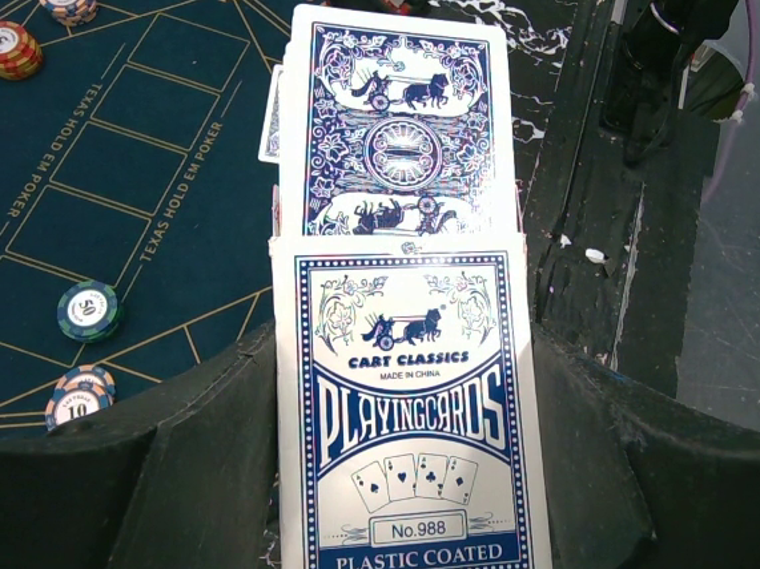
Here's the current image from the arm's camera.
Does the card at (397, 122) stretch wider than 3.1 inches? No.
